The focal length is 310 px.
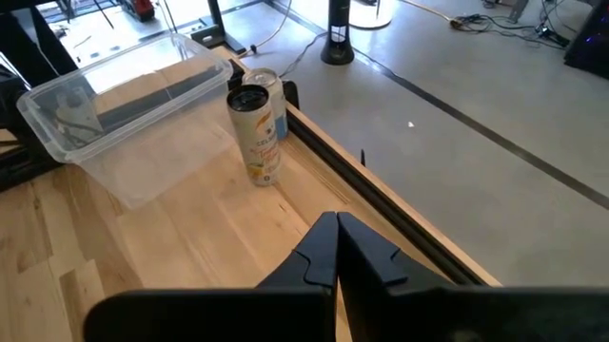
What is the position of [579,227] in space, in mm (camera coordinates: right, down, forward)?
(1178, 246, 1346)

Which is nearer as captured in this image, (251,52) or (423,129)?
(423,129)

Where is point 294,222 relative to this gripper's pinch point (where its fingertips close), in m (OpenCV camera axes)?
(-0.034, 0.056, 0.344)

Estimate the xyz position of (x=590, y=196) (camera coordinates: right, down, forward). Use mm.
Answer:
(1318, 116, 1445)

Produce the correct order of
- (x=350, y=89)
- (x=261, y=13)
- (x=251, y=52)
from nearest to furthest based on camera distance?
(x=350, y=89) → (x=251, y=52) → (x=261, y=13)

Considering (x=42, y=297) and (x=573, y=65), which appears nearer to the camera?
(x=42, y=297)

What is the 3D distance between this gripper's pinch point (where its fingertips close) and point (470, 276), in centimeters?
35.6

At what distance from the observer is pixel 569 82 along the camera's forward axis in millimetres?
1993

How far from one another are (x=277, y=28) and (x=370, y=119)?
1.350 meters

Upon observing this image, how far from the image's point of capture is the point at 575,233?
52.37 inches

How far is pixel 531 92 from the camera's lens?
6.360ft

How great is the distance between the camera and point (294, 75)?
215.4 cm

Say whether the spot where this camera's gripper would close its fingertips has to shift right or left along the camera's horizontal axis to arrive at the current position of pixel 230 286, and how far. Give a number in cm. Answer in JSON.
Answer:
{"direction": "left", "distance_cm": 11.3}

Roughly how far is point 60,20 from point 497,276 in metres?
3.796

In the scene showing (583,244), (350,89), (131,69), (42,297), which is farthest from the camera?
(350,89)

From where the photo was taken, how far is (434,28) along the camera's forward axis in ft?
8.199

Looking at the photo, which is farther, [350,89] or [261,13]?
[261,13]

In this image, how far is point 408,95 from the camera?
6.452ft

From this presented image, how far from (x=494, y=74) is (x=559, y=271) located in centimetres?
137.1

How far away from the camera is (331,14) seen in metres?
2.086

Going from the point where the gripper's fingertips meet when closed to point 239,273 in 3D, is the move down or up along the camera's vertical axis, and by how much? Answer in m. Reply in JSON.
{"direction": "down", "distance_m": 0.115}

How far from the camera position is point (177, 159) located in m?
0.475

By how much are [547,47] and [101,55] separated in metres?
3.407

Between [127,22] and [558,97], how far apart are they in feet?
11.285

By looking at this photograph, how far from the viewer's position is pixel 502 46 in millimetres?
2299

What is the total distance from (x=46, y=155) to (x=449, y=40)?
8.537 ft

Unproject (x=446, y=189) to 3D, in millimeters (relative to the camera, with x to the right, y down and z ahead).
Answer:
(657, 86, 1493)
